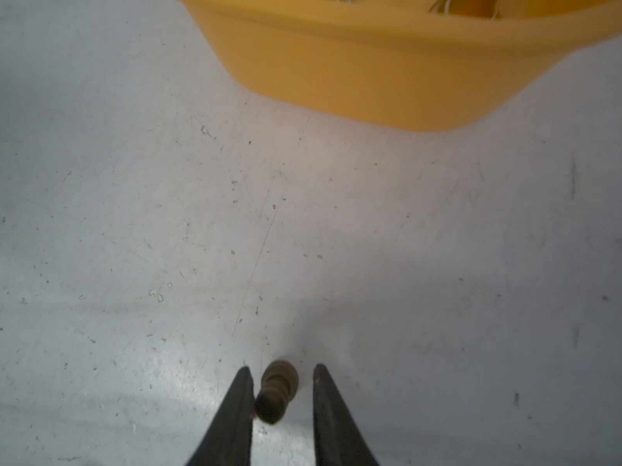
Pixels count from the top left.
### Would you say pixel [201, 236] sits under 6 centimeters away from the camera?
No

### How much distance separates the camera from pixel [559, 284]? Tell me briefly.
11.7 centimeters from the camera.

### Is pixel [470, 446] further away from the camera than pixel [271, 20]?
Yes

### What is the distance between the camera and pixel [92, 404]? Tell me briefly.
11.8 centimeters or so.

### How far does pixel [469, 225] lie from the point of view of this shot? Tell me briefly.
Depth: 12.2 centimeters.

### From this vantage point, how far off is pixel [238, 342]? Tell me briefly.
11.9 centimeters, roughly.

